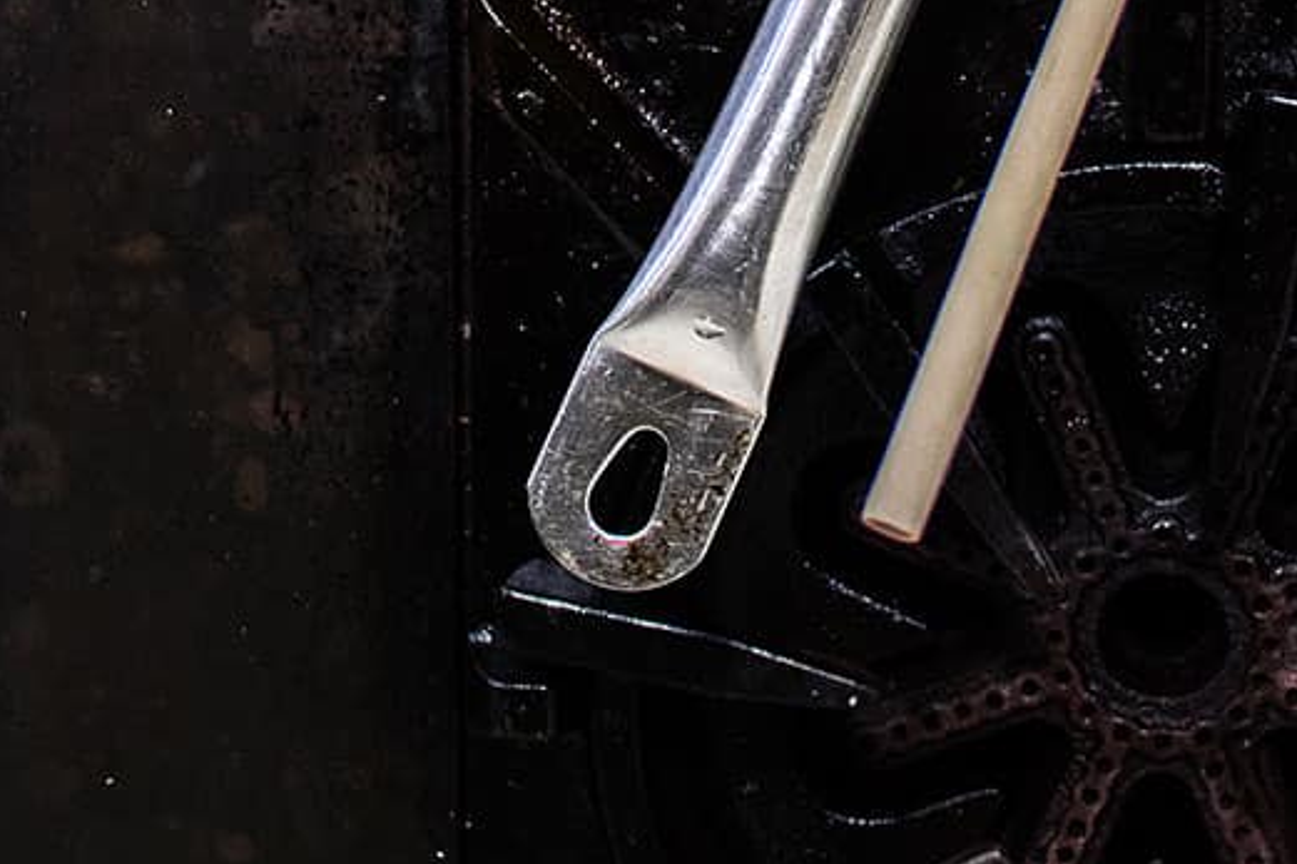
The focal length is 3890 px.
estimated depth of the surface at 80,140 (meters) = 0.80
spatial distance the saucepan handle near 790,128 to the burner grate spoke near 1265,309 (meters) = 0.10
real distance the surface at 815,80 to the surface at 1255,618 (meters) = 0.14
